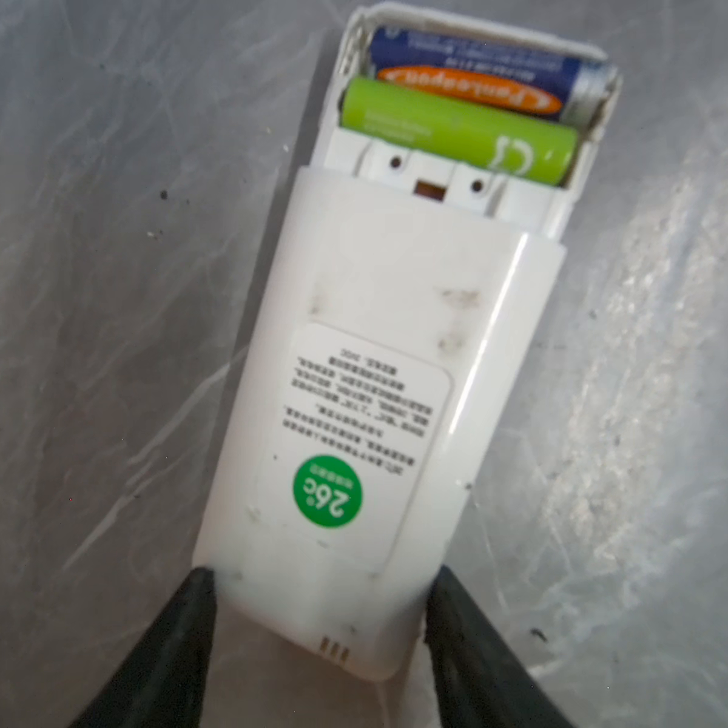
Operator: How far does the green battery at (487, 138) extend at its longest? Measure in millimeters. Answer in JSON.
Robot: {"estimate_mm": 43}
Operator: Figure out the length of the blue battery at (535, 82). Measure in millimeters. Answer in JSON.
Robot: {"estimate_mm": 44}
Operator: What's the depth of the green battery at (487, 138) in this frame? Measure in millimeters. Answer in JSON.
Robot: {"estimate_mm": 74}
